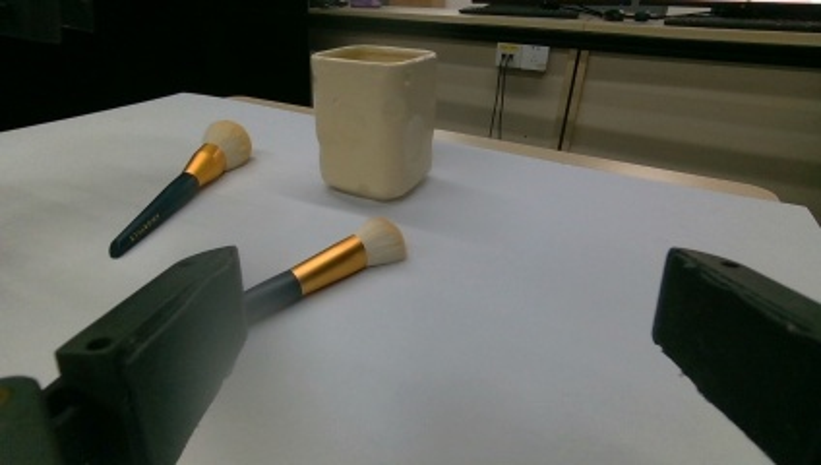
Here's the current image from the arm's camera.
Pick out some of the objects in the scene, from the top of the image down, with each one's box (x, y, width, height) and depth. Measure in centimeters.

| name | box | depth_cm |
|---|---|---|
| white power socket | [496, 43, 54, 29] | 139.6 |
| beige ceramic cup | [312, 45, 124, 155] | 30.2 |
| makeup brush | [108, 120, 144, 138] | 38.3 |
| makeup brush | [244, 217, 163, 107] | 26.0 |

